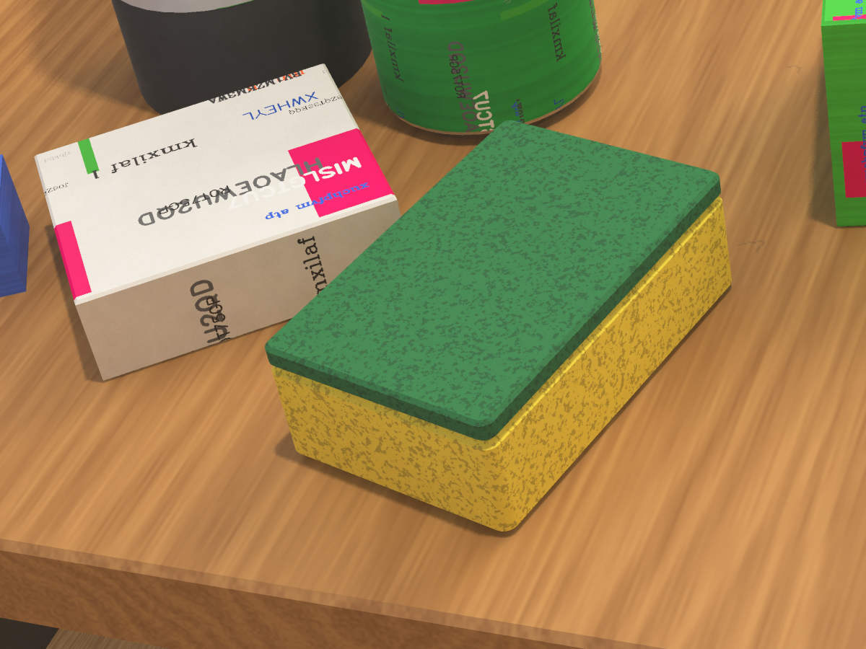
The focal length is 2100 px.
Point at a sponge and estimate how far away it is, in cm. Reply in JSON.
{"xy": [503, 320], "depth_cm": 48.0}
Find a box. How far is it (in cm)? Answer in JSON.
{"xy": [213, 217], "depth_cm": 54.9}
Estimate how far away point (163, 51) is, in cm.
62.4
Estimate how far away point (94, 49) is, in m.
0.686
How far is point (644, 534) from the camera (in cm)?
46.8
